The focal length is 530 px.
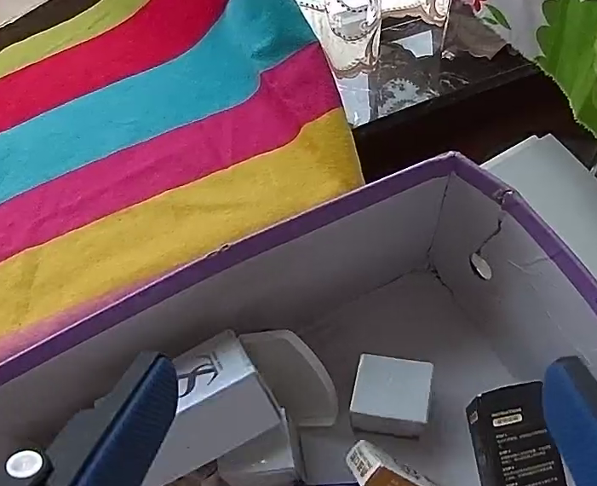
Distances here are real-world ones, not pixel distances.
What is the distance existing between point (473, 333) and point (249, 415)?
0.508 feet

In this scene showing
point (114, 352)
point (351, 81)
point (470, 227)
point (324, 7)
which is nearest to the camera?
point (114, 352)

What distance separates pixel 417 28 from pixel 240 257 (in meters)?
0.93

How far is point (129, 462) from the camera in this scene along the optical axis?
9.0 centimetres

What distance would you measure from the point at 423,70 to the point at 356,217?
880 mm

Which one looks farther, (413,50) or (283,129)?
(413,50)

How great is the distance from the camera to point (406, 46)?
1.05 metres

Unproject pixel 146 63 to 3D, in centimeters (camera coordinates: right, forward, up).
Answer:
(-10.4, 32.6, 11.7)

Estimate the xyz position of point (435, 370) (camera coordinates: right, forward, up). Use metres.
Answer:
(0.082, 0.308, -0.079)

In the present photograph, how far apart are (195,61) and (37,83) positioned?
5.00 inches

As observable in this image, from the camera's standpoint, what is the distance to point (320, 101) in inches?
10.78

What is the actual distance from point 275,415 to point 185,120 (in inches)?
6.67

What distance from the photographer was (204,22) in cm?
31.8

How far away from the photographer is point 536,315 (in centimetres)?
25.4

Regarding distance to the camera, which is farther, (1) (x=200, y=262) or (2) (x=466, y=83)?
(2) (x=466, y=83)

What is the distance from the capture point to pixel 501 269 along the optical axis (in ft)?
0.89

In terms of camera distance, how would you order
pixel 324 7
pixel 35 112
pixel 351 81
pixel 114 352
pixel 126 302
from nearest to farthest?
pixel 126 302
pixel 114 352
pixel 35 112
pixel 324 7
pixel 351 81

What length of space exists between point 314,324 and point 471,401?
10.9 cm

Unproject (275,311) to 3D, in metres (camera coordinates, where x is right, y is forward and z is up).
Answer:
(-0.013, 0.294, -0.038)

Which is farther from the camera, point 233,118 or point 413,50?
point 413,50

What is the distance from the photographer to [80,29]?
14.28 inches

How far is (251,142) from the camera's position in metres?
0.28

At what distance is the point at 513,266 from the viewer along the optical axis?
0.26 m
